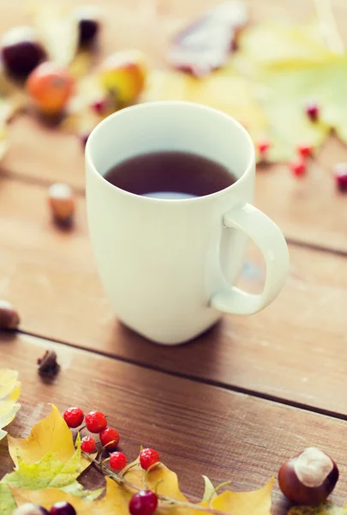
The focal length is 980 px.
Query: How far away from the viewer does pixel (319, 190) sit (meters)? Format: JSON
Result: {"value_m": 0.649}
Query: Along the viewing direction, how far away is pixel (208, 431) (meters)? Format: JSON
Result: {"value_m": 0.500}
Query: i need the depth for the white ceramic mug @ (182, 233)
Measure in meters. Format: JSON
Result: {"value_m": 0.484}
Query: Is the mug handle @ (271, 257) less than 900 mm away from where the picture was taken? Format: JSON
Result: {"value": true}
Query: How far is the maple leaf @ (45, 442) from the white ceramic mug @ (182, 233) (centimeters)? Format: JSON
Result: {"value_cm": 12.3}
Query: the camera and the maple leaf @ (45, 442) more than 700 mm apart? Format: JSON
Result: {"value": false}
